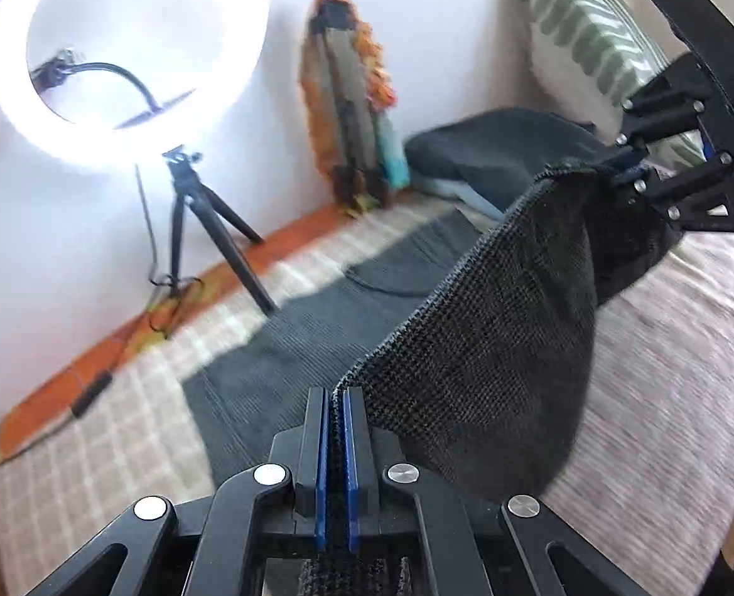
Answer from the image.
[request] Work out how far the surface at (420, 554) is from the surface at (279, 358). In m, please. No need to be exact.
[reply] I get 0.30 m.
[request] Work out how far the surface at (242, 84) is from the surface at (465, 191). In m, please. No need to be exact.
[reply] I get 0.31 m.
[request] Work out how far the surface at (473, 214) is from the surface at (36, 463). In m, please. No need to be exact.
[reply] I get 0.65 m.
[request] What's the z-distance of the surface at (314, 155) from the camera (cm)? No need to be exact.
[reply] I'd say 52 cm.
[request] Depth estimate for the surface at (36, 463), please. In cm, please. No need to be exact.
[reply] The depth is 30 cm.
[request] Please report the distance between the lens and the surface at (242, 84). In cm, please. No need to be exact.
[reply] 33 cm from the camera.
